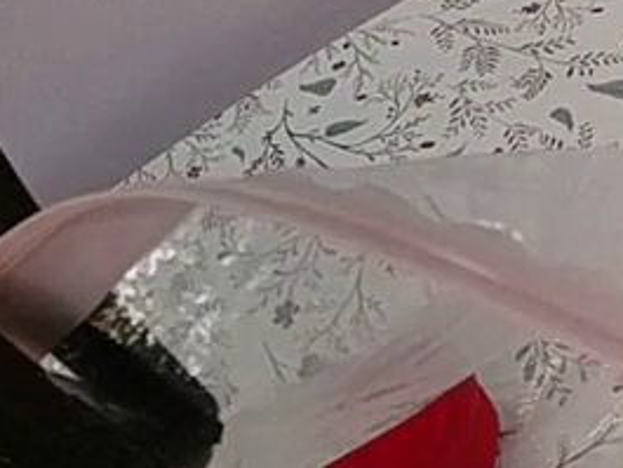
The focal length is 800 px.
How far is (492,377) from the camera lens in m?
0.389

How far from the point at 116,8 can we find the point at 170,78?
80mm

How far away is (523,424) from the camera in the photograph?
1.194ft

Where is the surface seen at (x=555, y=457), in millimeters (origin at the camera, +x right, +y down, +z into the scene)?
(112, 101, 346)

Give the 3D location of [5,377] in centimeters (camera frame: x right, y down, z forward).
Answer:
(-3.4, 1.5, 8.4)

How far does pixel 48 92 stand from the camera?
627 mm

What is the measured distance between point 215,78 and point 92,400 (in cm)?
60.2

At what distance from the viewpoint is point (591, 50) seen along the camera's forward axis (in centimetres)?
50.8

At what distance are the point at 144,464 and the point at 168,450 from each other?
0.011m

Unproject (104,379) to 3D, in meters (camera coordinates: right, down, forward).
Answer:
(-0.027, 0.018, 0.100)

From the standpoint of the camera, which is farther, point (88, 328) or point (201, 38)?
point (201, 38)

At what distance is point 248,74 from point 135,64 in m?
0.100

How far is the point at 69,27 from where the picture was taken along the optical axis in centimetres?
60.6

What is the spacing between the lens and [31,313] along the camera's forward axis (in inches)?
3.82

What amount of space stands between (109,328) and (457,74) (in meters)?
0.485

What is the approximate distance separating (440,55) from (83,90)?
0.943 feet

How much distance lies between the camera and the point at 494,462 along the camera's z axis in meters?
0.349

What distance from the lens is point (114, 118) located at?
662 millimetres

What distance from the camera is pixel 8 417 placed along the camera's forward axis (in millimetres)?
83
